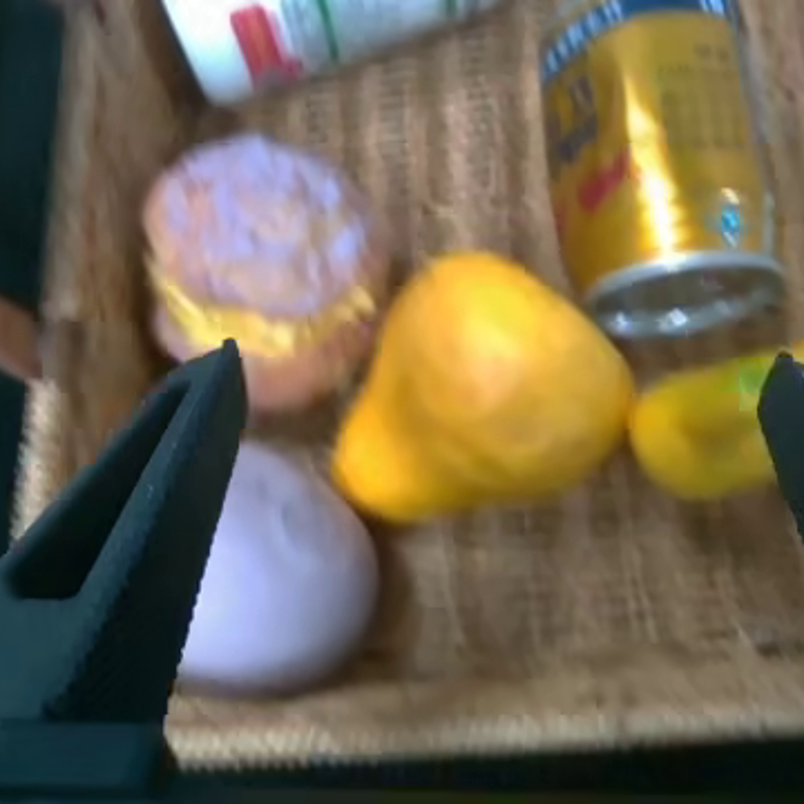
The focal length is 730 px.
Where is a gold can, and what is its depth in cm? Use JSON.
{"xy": [664, 215], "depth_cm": 19.5}
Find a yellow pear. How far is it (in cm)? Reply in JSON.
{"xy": [485, 420], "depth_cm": 17.8}
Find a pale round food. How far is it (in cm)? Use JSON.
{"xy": [286, 599], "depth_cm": 18.1}
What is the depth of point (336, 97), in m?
0.27
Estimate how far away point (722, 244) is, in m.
0.19
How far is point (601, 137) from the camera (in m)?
0.21
